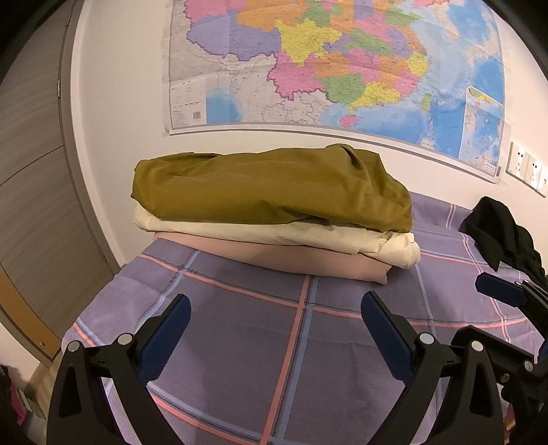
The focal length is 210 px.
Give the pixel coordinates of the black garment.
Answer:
[500,233]

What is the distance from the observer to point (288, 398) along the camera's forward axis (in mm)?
132

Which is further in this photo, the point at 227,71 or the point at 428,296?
the point at 227,71

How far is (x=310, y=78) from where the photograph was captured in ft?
1.102

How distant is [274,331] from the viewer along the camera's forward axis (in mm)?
188

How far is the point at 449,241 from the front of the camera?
11.93 inches

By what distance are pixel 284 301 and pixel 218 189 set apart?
0.151 metres

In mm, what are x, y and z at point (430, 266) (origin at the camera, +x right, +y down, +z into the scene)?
(241, 51, 254)

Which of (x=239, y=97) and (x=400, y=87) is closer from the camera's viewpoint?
(x=400, y=87)

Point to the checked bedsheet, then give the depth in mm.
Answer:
[247,342], 178 mm

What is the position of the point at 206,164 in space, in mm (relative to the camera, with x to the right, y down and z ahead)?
(-118, -125, 358)

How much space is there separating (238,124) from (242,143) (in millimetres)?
48

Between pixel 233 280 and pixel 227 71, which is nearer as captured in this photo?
pixel 233 280

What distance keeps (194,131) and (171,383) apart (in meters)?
0.538

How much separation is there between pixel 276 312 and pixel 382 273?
13.5 cm

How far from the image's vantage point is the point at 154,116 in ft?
1.594

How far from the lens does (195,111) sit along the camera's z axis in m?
0.448

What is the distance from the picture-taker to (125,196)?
0.733 meters

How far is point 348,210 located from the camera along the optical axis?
211mm
